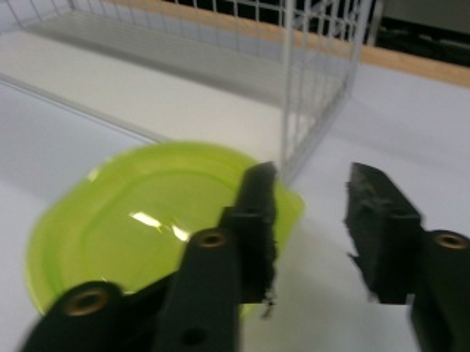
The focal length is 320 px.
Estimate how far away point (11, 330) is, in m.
0.163
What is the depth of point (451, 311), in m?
0.055
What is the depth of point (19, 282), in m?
0.180
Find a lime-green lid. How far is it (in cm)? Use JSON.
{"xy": [110, 235], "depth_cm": 14.4}
